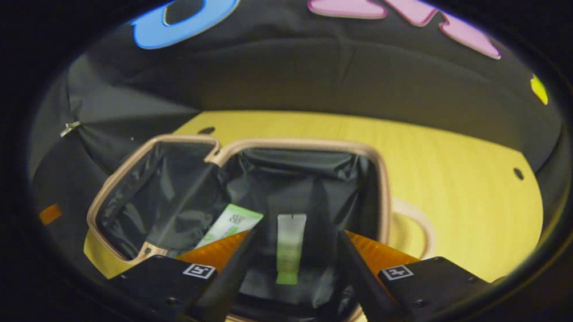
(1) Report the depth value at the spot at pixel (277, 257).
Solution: Around 169 millimetres
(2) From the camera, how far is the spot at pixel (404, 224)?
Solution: Around 178 millimetres
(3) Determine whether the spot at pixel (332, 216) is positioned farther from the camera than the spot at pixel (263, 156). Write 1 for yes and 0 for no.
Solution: 0
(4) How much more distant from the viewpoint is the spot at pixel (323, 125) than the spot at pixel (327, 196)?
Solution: Around 153 millimetres
